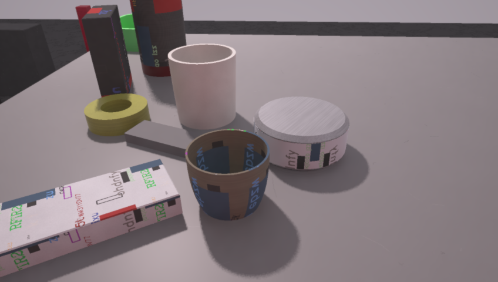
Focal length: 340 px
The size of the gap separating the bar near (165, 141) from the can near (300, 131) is 4.9 cm.
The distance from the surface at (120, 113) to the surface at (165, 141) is 6.9 cm.
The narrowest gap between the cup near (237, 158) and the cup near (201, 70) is 8.1 cm.
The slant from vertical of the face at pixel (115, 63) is 0°.
